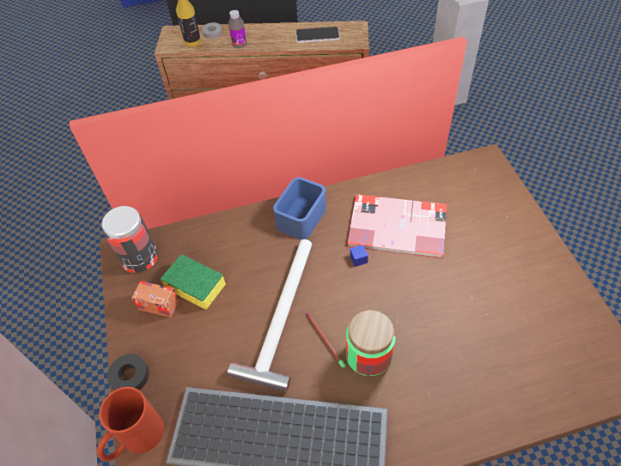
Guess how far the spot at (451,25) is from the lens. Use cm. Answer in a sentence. It's roughly 248.1 cm from the lens.
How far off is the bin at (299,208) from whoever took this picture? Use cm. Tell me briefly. Roughly 126.4 cm.
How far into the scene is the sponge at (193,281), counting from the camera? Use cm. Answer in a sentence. The camera is 112.4 cm from the sponge at (193,281).
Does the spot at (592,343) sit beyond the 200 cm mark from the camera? nope
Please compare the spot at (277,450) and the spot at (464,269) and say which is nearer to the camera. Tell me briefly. Going with the spot at (277,450).
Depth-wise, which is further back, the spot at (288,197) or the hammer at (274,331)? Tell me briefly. Looks like the spot at (288,197).
